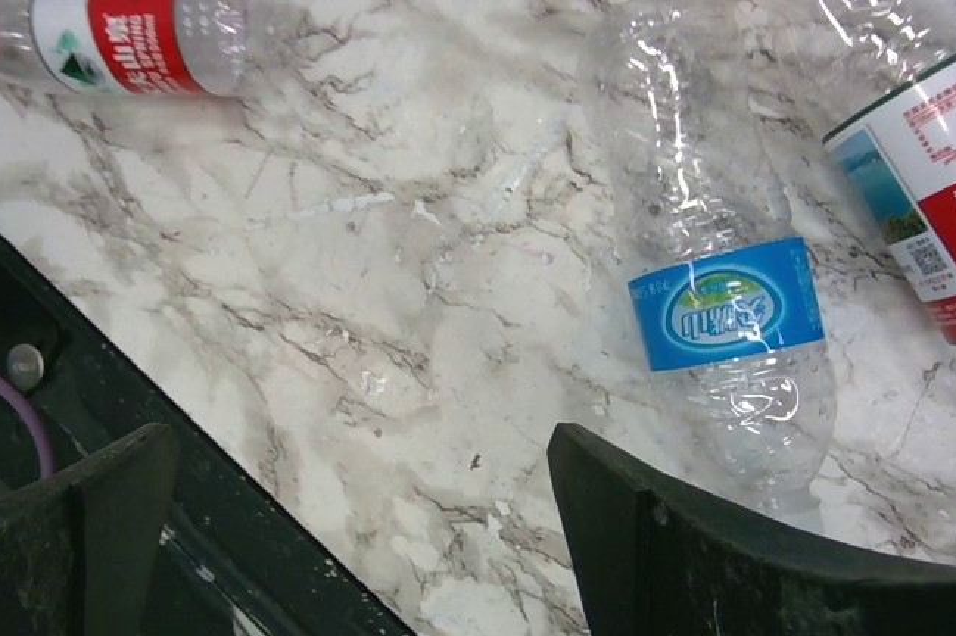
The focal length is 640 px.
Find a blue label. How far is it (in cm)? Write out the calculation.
Position in the image: (728, 308)
Edge pixels: (714, 256), (738, 357)
Apparent size = √((738 - 714)² + (357 - 256)²) = 104 px
Actual size ≈ 3.7 cm
Distance from the camera = focal length · actual size / apparent size = 640 · 3.7 / 104 = 22.8 cm
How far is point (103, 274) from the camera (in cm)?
39.4
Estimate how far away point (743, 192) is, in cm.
28.0
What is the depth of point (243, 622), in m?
0.366
